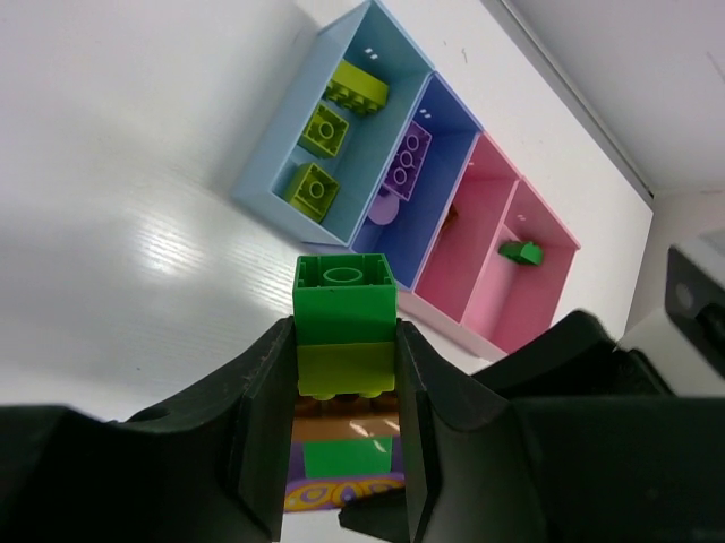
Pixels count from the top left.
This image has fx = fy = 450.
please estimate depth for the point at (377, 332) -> Approximately 138 mm.
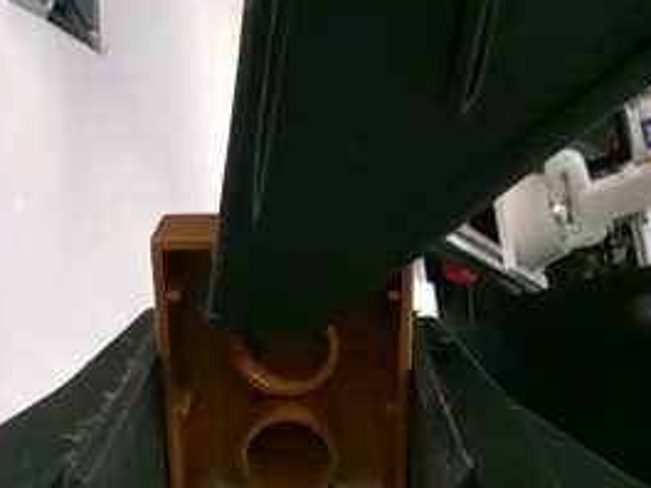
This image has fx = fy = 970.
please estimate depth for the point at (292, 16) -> Approximately 104 mm.
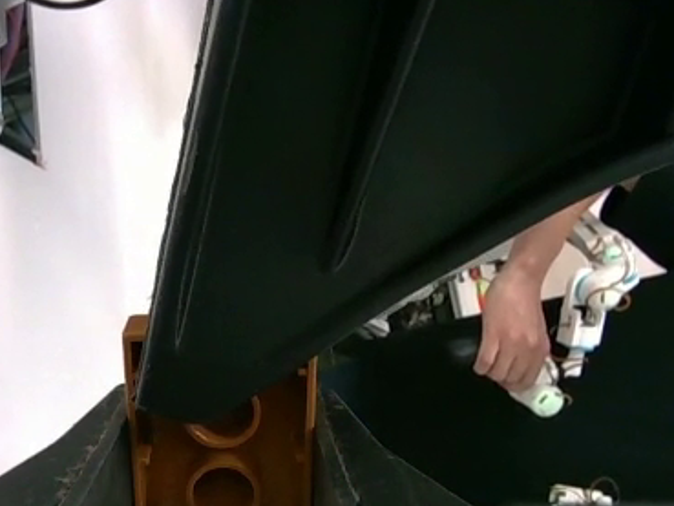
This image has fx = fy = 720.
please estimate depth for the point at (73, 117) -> Approximately 533 mm.
